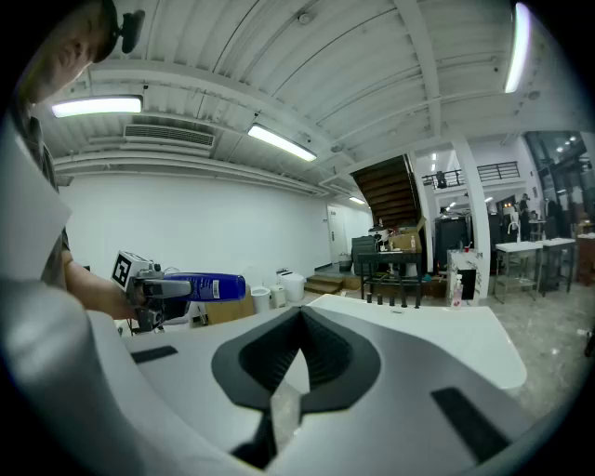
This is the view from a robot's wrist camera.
Seen from the camera, point [381, 152] lies at a depth of 240 cm.
The vector from point [308, 221] to point [344, 240] has a length of 197 cm.
Of point [239, 140] and point [302, 192], the one in front from the camera's view is point [239, 140].
The camera's distance to point [308, 221] is greater than its distance to point [260, 123] by 230 cm.
The camera's distance to point [220, 315] comes out to 146 cm.
